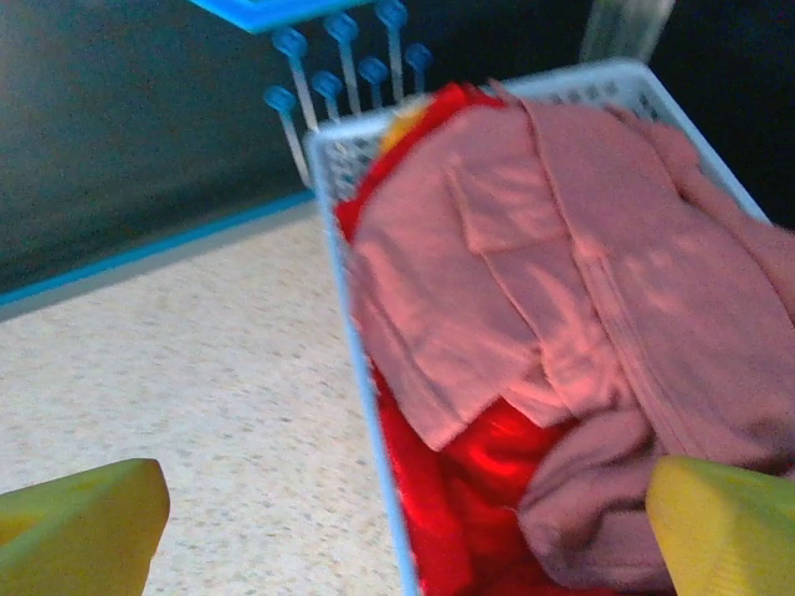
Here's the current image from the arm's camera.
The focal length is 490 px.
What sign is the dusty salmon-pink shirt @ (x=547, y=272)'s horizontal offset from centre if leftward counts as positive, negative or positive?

negative

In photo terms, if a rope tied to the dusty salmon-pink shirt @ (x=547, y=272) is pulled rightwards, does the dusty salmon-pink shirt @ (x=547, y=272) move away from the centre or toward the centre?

away from the centre

